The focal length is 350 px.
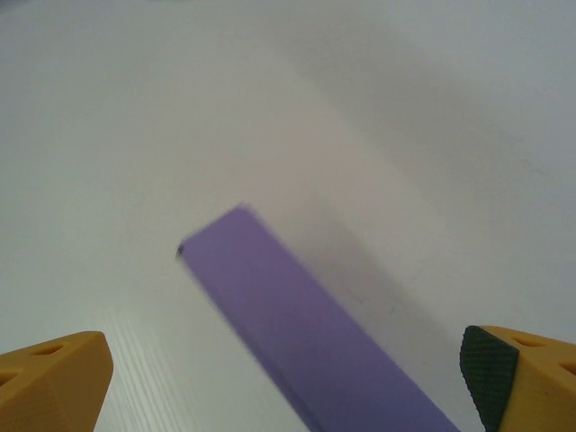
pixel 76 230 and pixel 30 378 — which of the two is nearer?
pixel 30 378

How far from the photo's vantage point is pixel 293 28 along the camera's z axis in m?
0.396

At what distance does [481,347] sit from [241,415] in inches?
7.64

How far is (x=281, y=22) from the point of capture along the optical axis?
40.2cm

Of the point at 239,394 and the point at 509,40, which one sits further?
the point at 509,40

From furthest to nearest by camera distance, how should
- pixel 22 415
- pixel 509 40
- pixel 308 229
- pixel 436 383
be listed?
pixel 509 40, pixel 308 229, pixel 436 383, pixel 22 415

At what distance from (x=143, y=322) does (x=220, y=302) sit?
5.41 inches

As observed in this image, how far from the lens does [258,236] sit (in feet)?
0.564

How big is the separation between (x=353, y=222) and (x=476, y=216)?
100 millimetres

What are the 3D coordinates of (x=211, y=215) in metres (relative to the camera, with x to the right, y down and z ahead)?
(-0.066, 0.000, 0.300)

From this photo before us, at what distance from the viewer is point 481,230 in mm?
278

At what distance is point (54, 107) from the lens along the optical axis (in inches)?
14.38

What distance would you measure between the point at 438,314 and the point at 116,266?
252 millimetres

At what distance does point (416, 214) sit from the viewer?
288 millimetres

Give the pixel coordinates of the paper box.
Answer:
(306, 335)

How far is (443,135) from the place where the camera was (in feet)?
1.049

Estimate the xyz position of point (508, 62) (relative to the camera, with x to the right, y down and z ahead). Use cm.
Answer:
(22.3, -15.6, 35.4)

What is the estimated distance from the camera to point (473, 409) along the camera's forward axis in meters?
0.226
